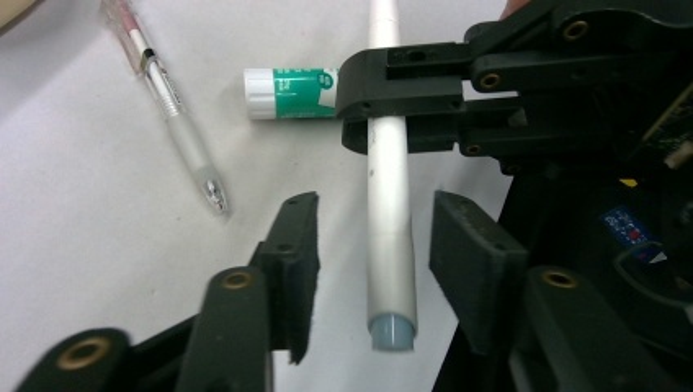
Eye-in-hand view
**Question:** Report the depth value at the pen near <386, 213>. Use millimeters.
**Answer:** 105

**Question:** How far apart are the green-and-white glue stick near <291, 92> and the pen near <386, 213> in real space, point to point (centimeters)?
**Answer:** 9.5

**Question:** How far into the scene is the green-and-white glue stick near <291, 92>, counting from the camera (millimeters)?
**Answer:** 172

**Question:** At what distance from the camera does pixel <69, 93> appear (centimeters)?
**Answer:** 17.6

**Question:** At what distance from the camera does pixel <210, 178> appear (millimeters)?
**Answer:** 167

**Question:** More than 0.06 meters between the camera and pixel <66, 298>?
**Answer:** Yep.

